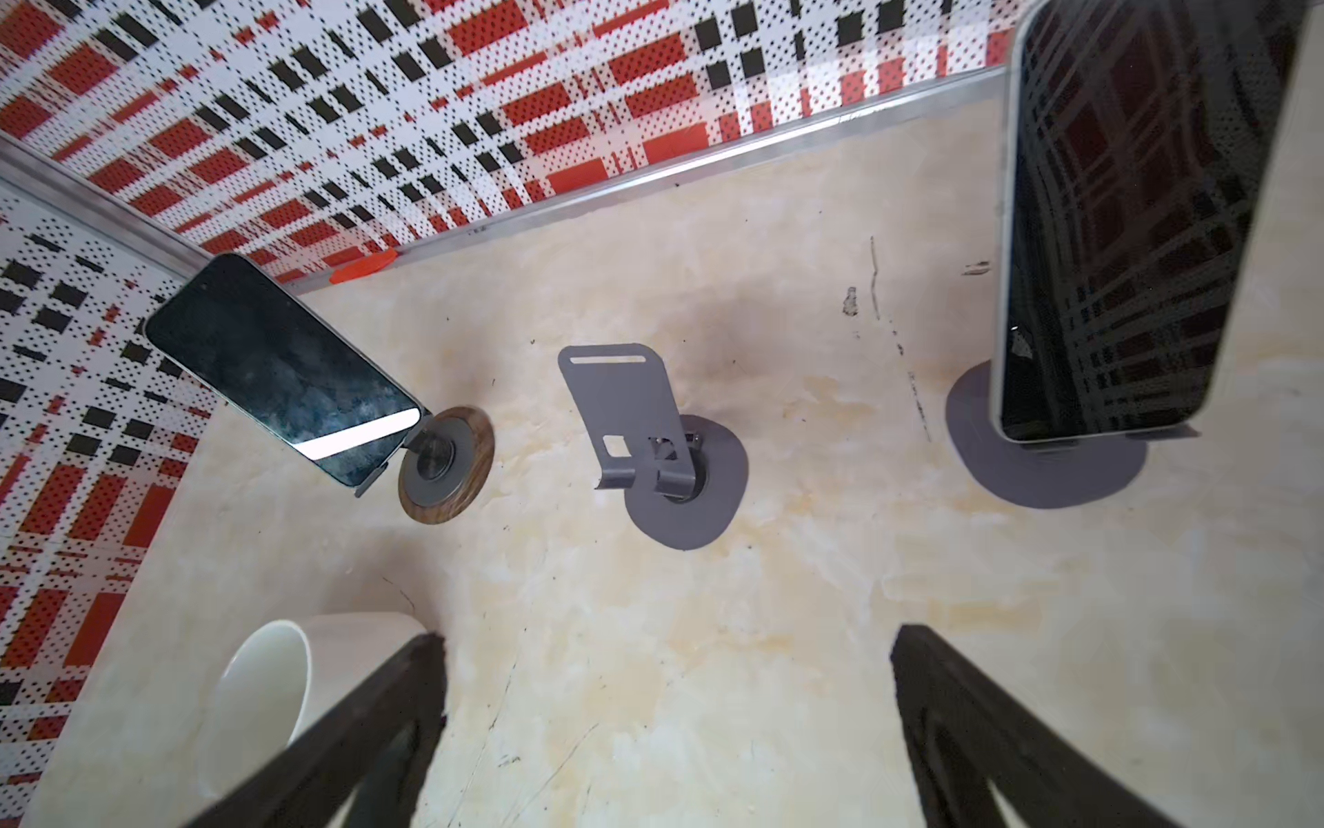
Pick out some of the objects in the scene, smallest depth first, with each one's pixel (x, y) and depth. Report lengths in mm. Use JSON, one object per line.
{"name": "black smartphone", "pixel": [1141, 133], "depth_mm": 144}
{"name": "gray metal phone stand", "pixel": [1060, 474], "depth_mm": 236}
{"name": "gray metal phone stand", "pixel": [683, 478], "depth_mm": 255}
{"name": "black smartphone", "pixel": [234, 328], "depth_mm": 289}
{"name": "white cup", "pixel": [287, 674], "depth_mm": 291}
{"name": "round wooden phone stand", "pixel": [444, 468], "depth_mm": 374}
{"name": "orange plastic piece", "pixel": [369, 265], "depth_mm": 593}

